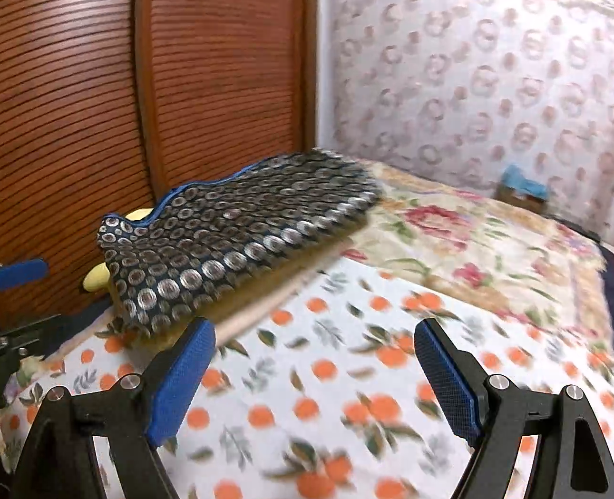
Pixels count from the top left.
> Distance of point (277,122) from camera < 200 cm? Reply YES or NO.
YES
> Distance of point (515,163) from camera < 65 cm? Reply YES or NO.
NO
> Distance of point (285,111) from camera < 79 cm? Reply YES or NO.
NO
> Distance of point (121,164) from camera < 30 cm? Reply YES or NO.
NO
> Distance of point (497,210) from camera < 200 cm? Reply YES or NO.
YES
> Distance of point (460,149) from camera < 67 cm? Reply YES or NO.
NO
